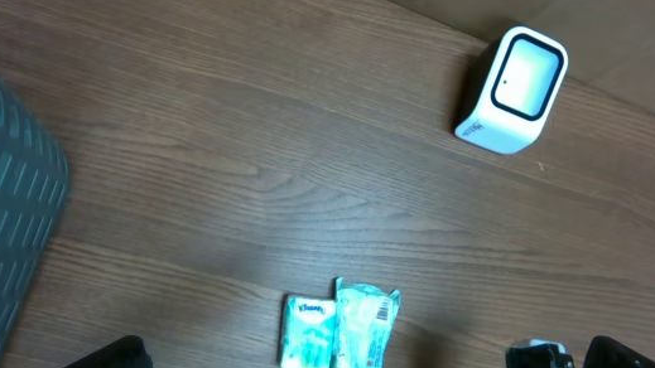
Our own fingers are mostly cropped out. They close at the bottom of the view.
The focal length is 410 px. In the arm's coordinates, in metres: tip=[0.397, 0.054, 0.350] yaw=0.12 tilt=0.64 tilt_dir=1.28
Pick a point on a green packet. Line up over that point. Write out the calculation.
Green packet: at (309, 319)
Spot straight below the gripper: (251, 285)
Error right in the picture ≈ 0.057 m
Error up in the picture ≈ -0.034 m
Picture right, in the arm's axes = (cos(yaw), sin(yaw)) = (cos(0.12), sin(0.12)) = (0.993, 0.120)
Picture up, in the arm's axes = (-sin(yaw), cos(yaw)) = (-0.120, 0.993)
Move = error right × picture right + error up × picture up = 0.057 × (0.993, 0.120) + (-0.034) × (-0.120, 0.993) = (0.061, -0.027) m
New position = tip + move = (0.397, 0.054) + (0.061, -0.027) = (0.458, 0.027) m
Distance to move = √(0.061² + (-0.027)²) = 0.067 m
Lined up already (within 0.02 m)? 0.067 ≥ 0.02, so no
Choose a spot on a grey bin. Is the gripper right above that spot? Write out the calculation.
Grey bin: at (6, 169)
Spot straight below the gripper: (251, 285)
Error right in the picture ≈ -0.166 m
Error up in the picture ≈ 0.082 m
Picture right, in the arm's axes = (cos(yaw), sin(yaw)) = (cos(0.12), sin(0.12)) = (0.993, 0.120)
Picture up, in the arm's axes = (-sin(yaw), cos(yaw)) = (-0.120, 0.993)
Move = error right × picture right + error up × picture up = -0.166 × (0.993, 0.120) + 0.082 × (-0.120, 0.993) = (-0.175, 0.062) m
New position = tip + move = (0.397, 0.054) + (-0.175, 0.062) = (0.222, 0.116) m
Distance to move = √((-0.175)² + 0.062²) = 0.186 m
Lined up (within 0.02 m)? 0.186 ≥ 0.02, so no
